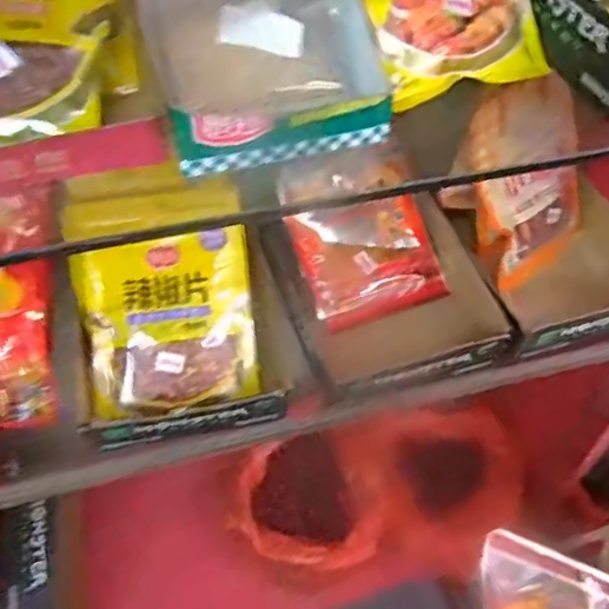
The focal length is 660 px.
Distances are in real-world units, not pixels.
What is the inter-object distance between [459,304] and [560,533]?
0.43 meters

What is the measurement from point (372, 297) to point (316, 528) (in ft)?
1.33

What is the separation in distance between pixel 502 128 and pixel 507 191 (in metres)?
0.07

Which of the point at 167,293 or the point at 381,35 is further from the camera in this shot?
the point at 167,293

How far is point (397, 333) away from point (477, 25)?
334 millimetres

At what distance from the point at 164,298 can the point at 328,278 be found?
17.0 cm

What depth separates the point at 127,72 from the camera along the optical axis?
44.1 cm

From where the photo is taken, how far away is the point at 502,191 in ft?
2.19

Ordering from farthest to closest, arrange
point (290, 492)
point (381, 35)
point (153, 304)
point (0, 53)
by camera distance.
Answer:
1. point (290, 492)
2. point (153, 304)
3. point (381, 35)
4. point (0, 53)

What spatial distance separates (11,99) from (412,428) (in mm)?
667

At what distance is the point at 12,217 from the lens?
22.72 inches

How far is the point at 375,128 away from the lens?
1.374 feet

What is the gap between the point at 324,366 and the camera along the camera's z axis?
0.65 metres

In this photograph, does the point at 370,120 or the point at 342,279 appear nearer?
the point at 370,120

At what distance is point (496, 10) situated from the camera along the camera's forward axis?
47.6 centimetres

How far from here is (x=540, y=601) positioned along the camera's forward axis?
43.8cm

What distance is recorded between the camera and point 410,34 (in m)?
0.46

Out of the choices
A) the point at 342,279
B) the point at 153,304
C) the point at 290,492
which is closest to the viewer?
the point at 153,304

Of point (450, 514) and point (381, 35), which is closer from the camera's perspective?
point (381, 35)

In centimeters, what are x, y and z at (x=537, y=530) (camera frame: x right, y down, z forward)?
(32.4, 31.4, 94.2)

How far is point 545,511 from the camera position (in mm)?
940

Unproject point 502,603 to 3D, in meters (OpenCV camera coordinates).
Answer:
(0.125, 0.189, 0.430)

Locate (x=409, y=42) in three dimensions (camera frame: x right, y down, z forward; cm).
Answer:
(7.4, -18.5, 45.9)
